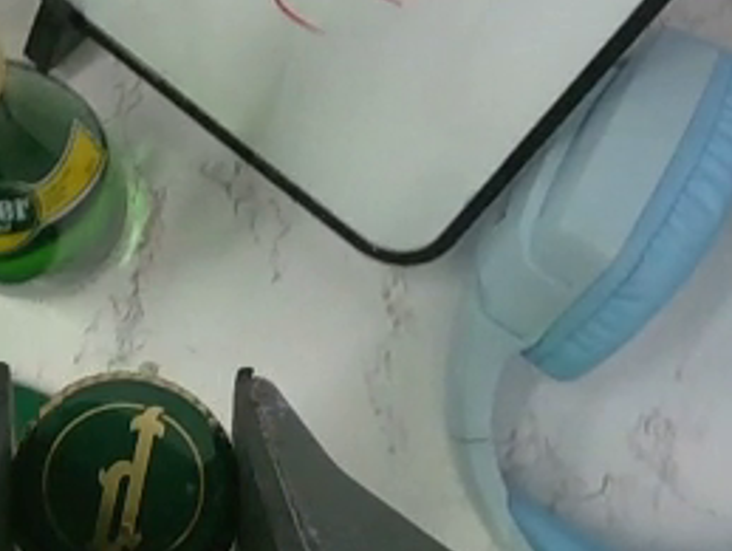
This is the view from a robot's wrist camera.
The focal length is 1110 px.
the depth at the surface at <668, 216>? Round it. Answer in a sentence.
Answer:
In this image, the depth of the surface at <668, 216> is roughly 34 centimetres.
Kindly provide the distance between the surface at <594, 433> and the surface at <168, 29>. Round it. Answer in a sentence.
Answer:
The surface at <168, 29> lies at a distance from the surface at <594, 433> of about 21 centimetres.
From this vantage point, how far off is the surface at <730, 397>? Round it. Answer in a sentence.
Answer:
Along the camera's viewing axis, the surface at <730, 397> is 44 centimetres out.
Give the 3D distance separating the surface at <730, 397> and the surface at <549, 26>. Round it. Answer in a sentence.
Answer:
The surface at <730, 397> and the surface at <549, 26> sit about 17 centimetres from each other.
